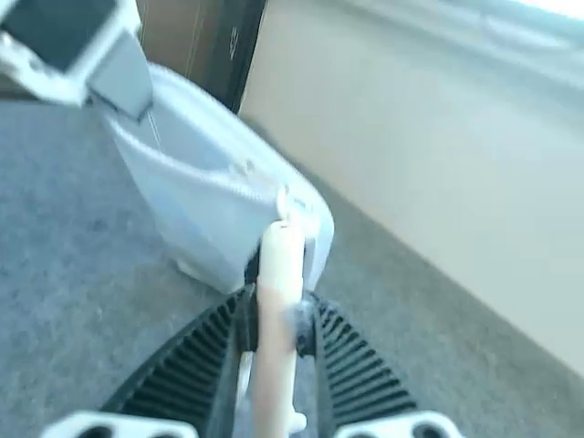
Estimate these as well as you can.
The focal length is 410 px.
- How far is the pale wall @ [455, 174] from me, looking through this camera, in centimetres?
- 49.8 cm.
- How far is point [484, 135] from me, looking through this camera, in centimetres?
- 46.8 cm.
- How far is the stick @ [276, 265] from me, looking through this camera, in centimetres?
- 11.5 cm.
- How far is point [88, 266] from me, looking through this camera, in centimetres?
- 33.1 cm.
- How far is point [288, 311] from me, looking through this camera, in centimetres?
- 11.8 cm.
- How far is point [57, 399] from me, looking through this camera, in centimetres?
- 23.4 cm.
